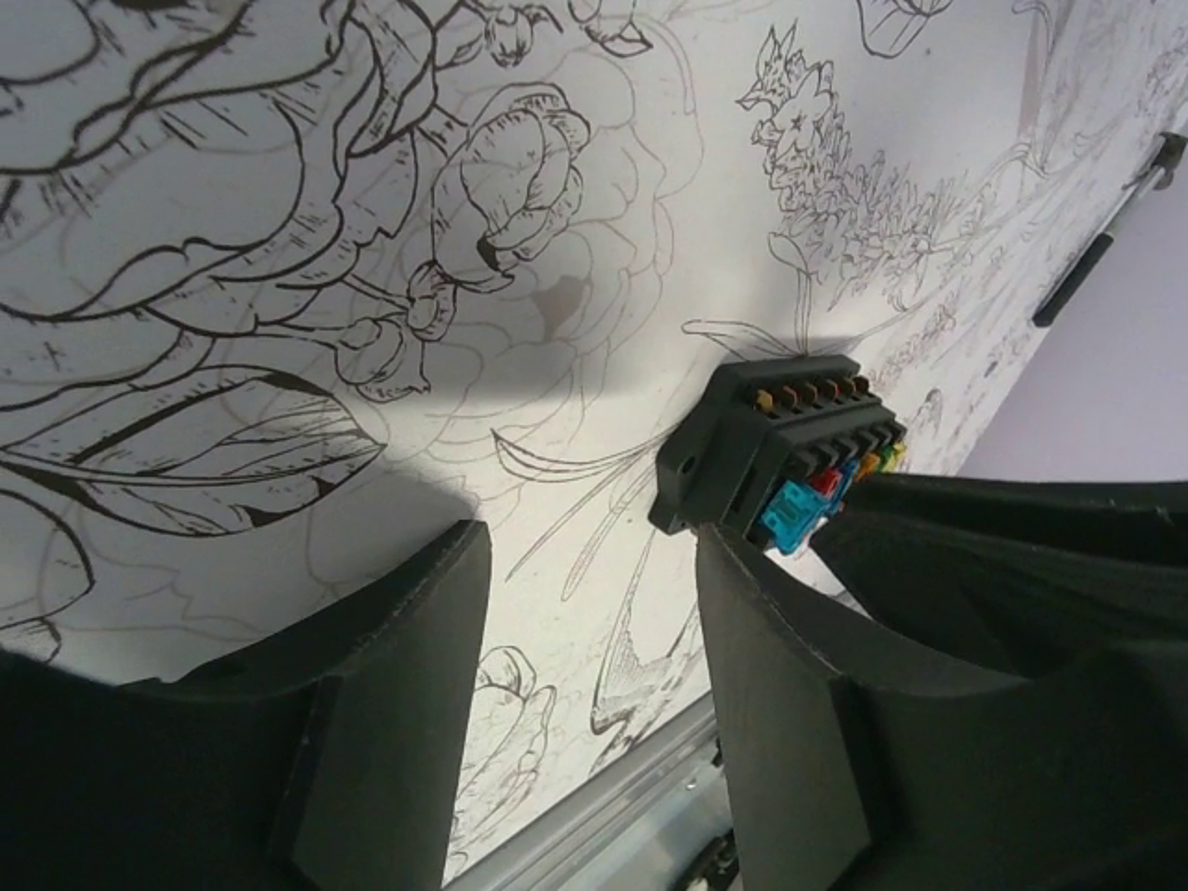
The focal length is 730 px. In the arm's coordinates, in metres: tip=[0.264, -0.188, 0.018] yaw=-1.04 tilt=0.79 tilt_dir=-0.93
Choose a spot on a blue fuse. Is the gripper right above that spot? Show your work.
Blue fuse: at (793, 511)
Spot straight below the gripper: (515, 495)
Error right in the image: about 0.070 m
Error up in the image: about -0.037 m
Image right, in the arm's axes = (cos(yaw), sin(yaw)) = (cos(-1.04), sin(-1.04)) = (0.506, -0.862)
Image up, in the arm's axes = (-sin(yaw), cos(yaw)) = (0.862, 0.506)
Move = error right * image right + error up * image up = 0.070 * (0.506, -0.862) + (-0.037) * (0.862, 0.506) = (0.004, -0.079) m
Goal = tip + move = (0.264, -0.188) + (0.004, -0.079) = (0.268, -0.267) m
Distance to move = sqrt(0.004^2 + (-0.079)^2) = 0.079 m
Lined up (within 0.02 m)? 0.079 >= 0.02, so no
